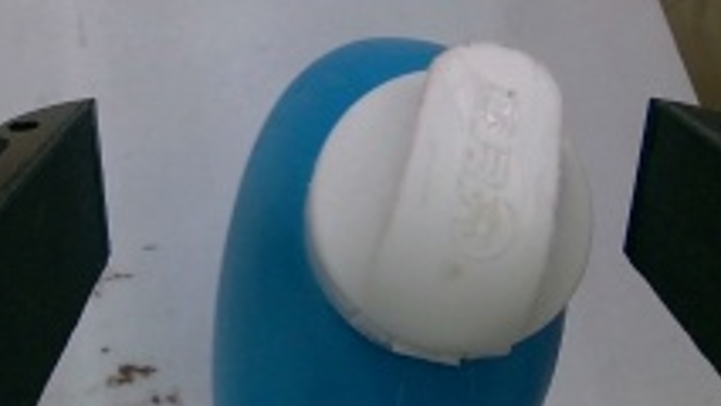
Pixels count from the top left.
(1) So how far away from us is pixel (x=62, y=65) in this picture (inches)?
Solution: Estimated at 10.6 inches.
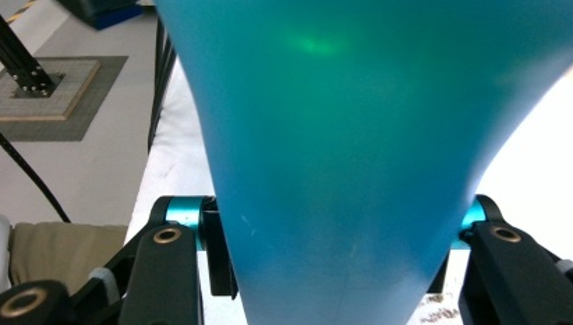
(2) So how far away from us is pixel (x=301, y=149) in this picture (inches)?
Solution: Estimated at 1.9 inches.
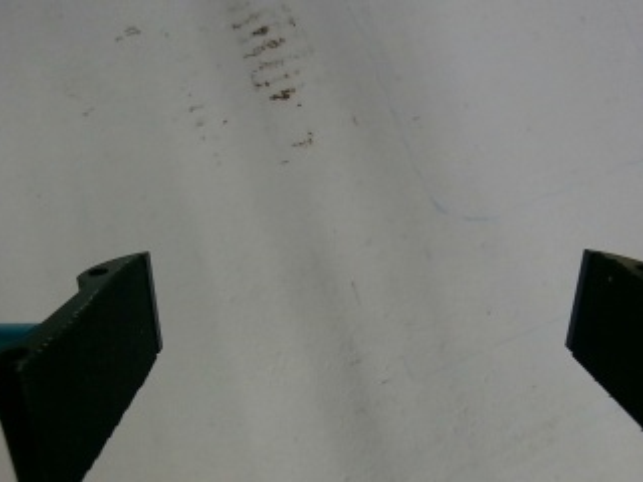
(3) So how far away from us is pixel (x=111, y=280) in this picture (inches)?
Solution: Estimated at 3.2 inches.
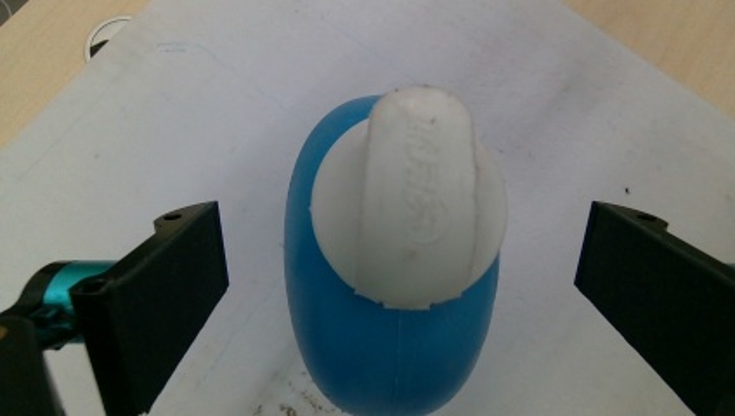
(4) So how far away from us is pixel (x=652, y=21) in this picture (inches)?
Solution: Estimated at 11.6 inches.
